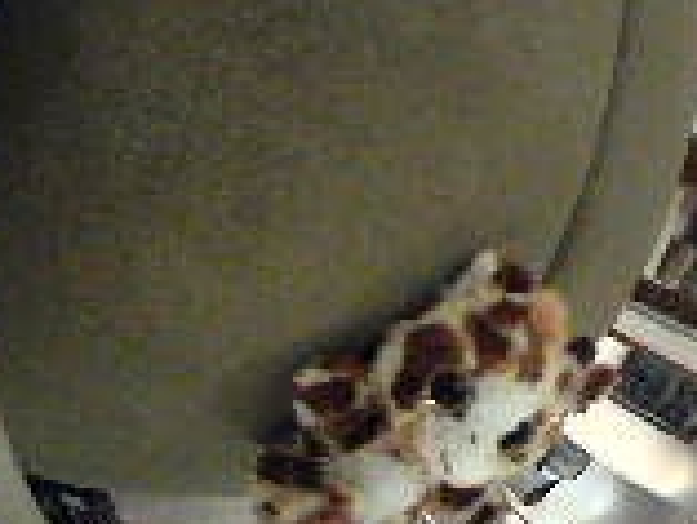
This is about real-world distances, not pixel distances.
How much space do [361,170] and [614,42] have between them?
0.232m

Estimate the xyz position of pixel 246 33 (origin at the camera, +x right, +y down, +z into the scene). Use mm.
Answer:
(-29, -60, 73)

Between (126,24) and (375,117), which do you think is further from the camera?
(375,117)

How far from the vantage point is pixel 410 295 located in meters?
0.172

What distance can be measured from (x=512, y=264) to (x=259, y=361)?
11.8 cm

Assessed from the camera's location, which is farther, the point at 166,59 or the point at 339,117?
the point at 339,117

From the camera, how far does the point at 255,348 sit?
0.146 meters

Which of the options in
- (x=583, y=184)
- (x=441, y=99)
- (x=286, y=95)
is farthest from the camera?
(x=583, y=184)

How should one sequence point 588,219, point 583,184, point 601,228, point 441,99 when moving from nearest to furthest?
point 441,99
point 583,184
point 588,219
point 601,228

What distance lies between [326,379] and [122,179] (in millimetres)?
102

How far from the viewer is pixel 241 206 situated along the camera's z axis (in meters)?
0.106

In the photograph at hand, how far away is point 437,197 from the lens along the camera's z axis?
0.145 metres

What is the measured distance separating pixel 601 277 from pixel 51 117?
19.08 inches

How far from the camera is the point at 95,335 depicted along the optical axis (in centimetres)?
11.1

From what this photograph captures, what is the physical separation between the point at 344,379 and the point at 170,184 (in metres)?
0.098

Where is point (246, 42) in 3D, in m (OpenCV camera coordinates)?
(-0.029, -0.058, 0.075)

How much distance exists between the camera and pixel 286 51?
81 mm

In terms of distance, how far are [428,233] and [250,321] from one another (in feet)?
0.273

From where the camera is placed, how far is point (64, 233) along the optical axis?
0.281 feet

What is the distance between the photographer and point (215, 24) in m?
0.068

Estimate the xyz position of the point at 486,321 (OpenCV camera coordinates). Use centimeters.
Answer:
(5.5, 2.8, 14.0)

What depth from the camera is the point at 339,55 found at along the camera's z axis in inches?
3.49

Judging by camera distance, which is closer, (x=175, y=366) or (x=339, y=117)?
(x=339, y=117)
